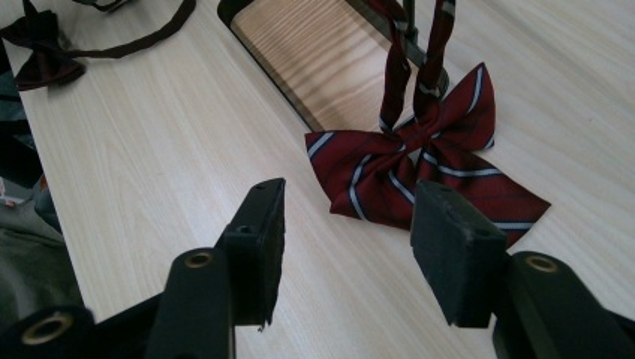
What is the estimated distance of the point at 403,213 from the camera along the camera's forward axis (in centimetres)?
21.3

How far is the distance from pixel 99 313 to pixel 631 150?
1.308 feet

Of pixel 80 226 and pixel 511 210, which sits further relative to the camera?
pixel 80 226

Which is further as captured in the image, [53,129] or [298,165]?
[53,129]

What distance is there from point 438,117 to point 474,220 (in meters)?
0.143

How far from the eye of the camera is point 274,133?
269 millimetres

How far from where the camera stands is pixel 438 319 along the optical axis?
0.206 metres

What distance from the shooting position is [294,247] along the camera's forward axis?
0.239 m

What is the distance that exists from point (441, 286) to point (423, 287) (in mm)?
142

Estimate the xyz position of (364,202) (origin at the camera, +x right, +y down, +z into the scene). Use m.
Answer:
(0.031, 0.014, 0.209)

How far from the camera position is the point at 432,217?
0.088 meters

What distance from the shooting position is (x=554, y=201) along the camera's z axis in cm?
21.2

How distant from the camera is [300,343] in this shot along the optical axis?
0.219m

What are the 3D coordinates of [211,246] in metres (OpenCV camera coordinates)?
(-0.081, 0.051, 0.252)

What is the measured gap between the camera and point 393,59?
0.531ft

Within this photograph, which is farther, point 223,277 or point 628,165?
point 628,165

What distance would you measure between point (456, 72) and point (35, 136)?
401 mm
